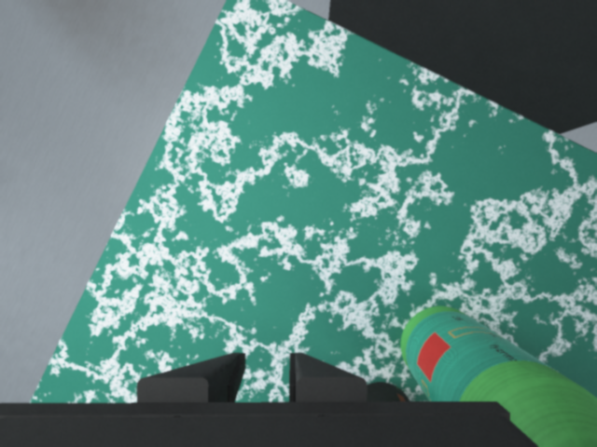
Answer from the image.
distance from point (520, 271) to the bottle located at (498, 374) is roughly 0.138m
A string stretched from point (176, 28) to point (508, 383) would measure 1.072m.
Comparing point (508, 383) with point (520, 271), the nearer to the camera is point (508, 383).
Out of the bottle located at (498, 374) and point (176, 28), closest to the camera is the bottle located at (498, 374).
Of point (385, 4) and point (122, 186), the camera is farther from point (122, 186).
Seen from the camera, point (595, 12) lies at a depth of 0.391m.
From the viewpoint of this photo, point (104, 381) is 0.274m away.
